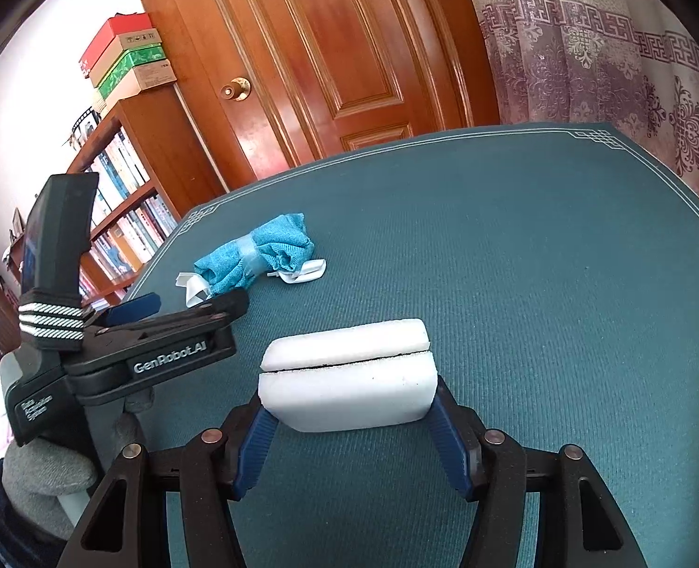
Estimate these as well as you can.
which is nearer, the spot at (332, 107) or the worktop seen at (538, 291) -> The worktop seen at (538, 291)
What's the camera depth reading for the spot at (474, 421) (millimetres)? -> 76mm
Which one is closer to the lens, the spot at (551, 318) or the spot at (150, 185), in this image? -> The spot at (551, 318)
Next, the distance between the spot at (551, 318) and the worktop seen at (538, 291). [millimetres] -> 20mm
